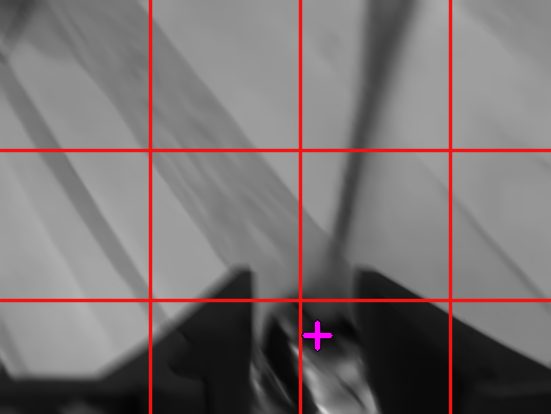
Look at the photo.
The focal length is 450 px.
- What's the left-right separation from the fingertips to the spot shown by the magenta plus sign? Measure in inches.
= right 0.4
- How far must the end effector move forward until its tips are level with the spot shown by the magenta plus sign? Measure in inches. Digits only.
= 2.0
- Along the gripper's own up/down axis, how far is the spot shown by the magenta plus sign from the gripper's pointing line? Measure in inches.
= down 2.0
